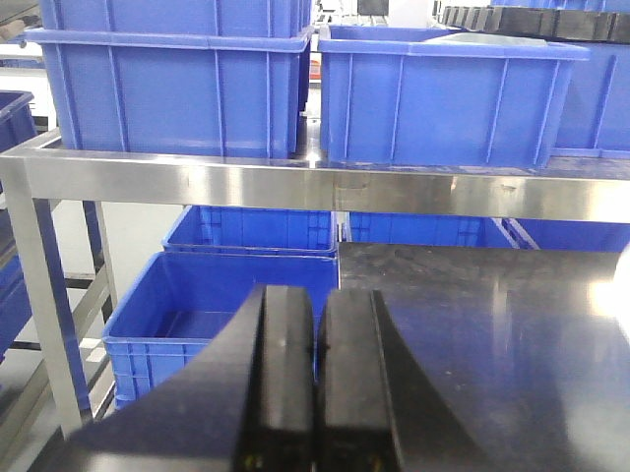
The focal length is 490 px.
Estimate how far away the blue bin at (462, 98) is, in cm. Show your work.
Actual size ~ 32.1 cm
Opposite edges: (322, 93), (563, 102)
Apparent size = sqrt((563 - 322)**2 + (102 - 93)**2) = 241 px
Distance = focal length * actual size / apparent size = 490 * 32.1 / 241 = 65.3 cm
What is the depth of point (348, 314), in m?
0.104
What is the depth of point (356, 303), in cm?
10.8
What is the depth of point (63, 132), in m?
0.667
